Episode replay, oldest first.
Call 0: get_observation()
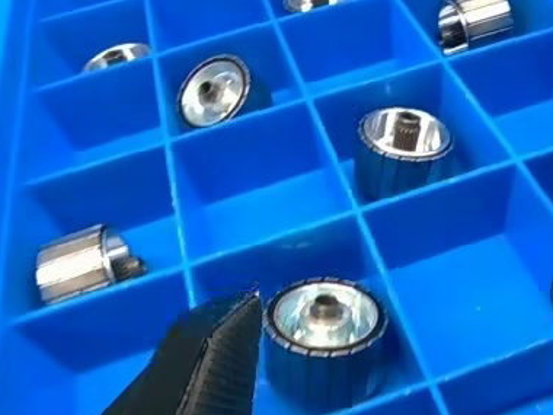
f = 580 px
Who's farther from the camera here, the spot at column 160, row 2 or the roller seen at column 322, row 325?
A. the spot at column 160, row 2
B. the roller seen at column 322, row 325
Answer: A
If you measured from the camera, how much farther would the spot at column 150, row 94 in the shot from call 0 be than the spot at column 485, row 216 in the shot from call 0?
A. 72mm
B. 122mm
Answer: A
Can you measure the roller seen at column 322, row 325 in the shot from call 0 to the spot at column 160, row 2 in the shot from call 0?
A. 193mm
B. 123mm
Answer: A
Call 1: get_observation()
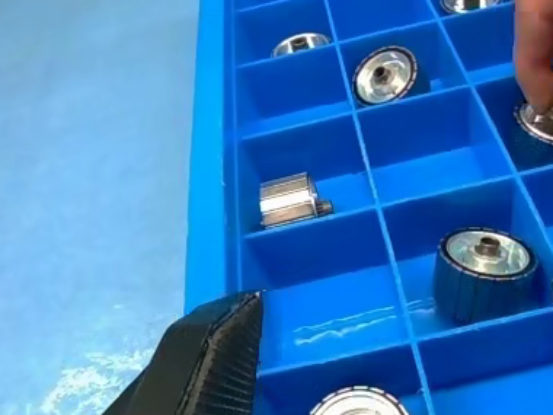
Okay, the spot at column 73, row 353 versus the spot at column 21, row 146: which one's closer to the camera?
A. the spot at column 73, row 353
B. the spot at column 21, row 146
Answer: A
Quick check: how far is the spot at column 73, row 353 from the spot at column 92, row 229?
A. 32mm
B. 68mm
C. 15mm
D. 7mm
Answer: B
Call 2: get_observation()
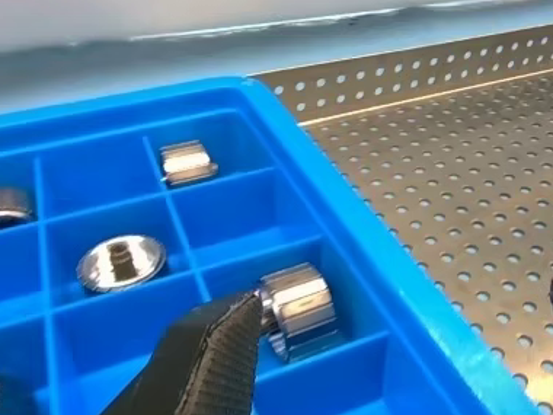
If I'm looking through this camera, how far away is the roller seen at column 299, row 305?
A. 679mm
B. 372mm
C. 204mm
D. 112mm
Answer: C
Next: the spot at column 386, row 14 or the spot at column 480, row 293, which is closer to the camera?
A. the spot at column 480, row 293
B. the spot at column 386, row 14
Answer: A
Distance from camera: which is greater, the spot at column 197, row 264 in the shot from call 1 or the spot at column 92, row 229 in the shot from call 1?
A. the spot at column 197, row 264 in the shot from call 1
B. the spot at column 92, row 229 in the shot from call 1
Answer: B
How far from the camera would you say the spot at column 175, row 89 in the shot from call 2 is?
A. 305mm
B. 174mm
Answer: A
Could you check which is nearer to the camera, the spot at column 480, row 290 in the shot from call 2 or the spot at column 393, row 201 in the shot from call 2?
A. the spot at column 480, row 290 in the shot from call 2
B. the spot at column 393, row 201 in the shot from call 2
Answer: A
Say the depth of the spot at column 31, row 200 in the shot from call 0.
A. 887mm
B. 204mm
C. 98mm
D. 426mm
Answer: B
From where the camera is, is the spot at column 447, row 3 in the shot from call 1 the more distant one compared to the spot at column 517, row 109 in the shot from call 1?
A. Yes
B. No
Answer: A
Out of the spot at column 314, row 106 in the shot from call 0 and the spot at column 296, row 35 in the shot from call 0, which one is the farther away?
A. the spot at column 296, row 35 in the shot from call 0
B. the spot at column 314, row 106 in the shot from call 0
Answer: A
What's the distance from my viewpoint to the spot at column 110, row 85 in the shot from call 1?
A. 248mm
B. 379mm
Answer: B
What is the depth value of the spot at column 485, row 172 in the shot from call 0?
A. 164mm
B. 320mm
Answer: A
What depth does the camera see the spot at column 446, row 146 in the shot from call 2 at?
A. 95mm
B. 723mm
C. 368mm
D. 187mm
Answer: C
